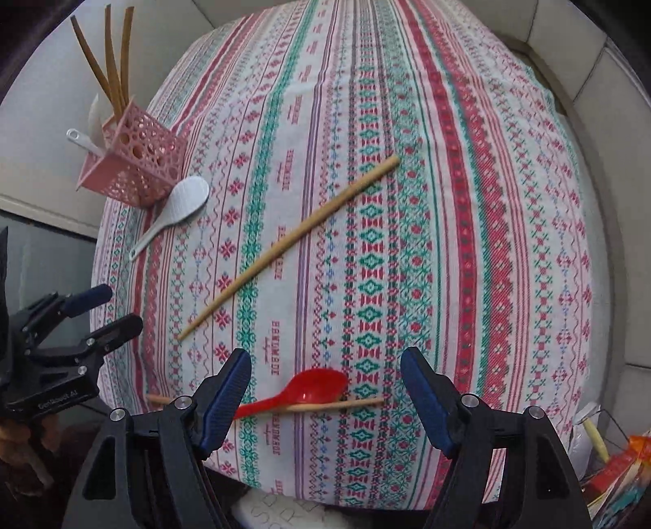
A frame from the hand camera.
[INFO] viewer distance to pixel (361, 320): 16.4 cm
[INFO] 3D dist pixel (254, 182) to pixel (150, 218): 14.1 cm
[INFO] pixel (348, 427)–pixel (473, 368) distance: 9.6 cm
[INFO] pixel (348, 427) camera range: 15.7 cm
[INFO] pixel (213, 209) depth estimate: 20.1 cm
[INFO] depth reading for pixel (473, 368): 14.2 cm
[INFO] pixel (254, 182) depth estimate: 19.4 cm
